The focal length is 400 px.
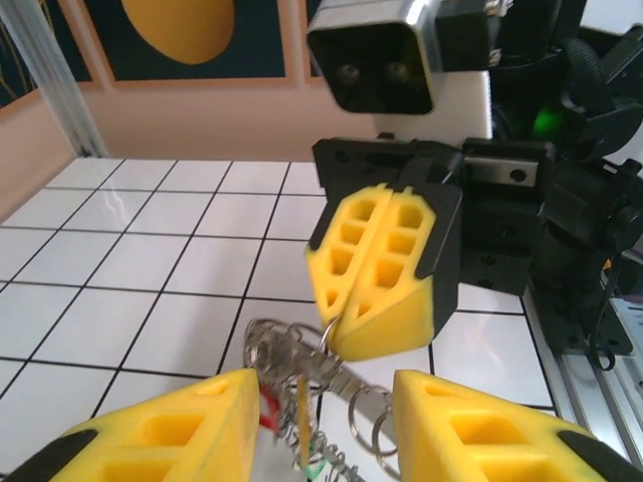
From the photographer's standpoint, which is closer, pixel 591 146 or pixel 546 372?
pixel 591 146

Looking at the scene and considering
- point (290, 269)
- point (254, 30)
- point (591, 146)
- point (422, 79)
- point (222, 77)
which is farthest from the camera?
point (222, 77)

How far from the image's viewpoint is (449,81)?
0.465 ft

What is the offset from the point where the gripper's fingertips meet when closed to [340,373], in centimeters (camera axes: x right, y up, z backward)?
(0.6, -1.2, -4.6)

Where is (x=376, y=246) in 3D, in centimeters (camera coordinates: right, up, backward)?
(2.1, -0.1, -14.5)

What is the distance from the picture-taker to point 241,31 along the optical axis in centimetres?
62.1

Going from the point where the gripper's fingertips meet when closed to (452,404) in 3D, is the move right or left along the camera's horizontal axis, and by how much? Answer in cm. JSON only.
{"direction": "right", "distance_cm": 2.3}

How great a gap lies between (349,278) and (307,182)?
0.485m

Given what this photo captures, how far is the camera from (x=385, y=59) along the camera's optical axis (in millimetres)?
127

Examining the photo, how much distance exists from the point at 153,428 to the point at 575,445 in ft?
0.229

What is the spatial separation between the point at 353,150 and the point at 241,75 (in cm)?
56.0

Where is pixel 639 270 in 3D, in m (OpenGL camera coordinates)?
(0.348, -0.030, -0.428)

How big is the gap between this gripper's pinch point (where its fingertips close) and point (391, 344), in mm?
53

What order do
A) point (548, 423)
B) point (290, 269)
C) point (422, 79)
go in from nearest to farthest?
point (548, 423) < point (422, 79) < point (290, 269)

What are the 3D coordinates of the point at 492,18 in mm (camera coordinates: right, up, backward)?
(51, 67, -117)

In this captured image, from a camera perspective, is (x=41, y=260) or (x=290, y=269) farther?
(x=41, y=260)

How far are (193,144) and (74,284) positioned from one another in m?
0.367

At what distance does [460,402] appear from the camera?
0.241ft

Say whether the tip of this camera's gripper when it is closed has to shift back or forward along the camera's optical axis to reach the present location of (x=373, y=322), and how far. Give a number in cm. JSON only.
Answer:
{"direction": "forward", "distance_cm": 3.8}

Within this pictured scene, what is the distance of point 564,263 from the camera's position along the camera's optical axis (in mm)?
385

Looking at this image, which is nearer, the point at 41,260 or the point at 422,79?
the point at 422,79

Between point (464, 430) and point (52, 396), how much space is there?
0.419m

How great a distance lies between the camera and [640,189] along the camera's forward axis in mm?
316

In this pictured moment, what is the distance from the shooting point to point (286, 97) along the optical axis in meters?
0.674

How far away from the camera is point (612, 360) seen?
13.83 inches

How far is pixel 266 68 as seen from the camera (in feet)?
2.133
